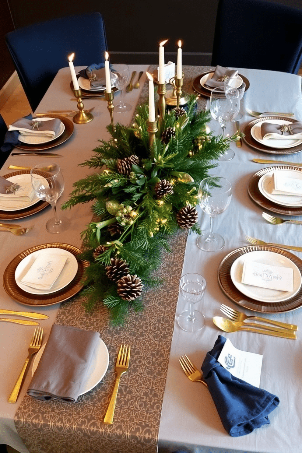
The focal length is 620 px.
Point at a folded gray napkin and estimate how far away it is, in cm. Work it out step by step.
Position in the image: (64, 364)
Opposite edges: (45, 399), (81, 329)
Size in the image = √((81 − 45)² + (399 − 329)²) = 79 px
Actual size ≈ 20.1 cm
Distance = focal length × actual size / size in the image = 620 × 20.1 / 79 = 157.7 cm
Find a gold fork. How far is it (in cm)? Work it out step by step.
Position in the image: (31, 352)
Opposite edges: (10, 402), (42, 327)
Size in the image = √((42 − 10)² + (402 − 327)²) = 82 px
Actual size ≈ 21.6 cm
Distance = focal length × actual size / size in the image = 620 × 21.6 / 82 = 163.3 cm
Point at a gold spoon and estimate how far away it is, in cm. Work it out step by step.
Position in the image: (251, 328)
Opposite edges: (212, 321), (296, 336)
Size in the image = √((296 − 212)² + (336 − 321)²) = 85 px
Actual size ≈ 22.6 cm
Distance = focal length × actual size / size in the image = 620 × 22.6 / 85 = 164.8 cm
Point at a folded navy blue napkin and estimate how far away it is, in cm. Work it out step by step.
Position in the image: (236, 397)
Opposite edges: (207, 354), (257, 426)
Size in the image = √((257 − 207)² + (426 − 354)²) = 88 px
Actual size ≈ 21.1 cm
Distance = focal length × actual size / size in the image = 620 × 21.1 / 88 = 148.7 cm
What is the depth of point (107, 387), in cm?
154.3
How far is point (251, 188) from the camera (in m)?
2.08
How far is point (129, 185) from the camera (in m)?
1.84
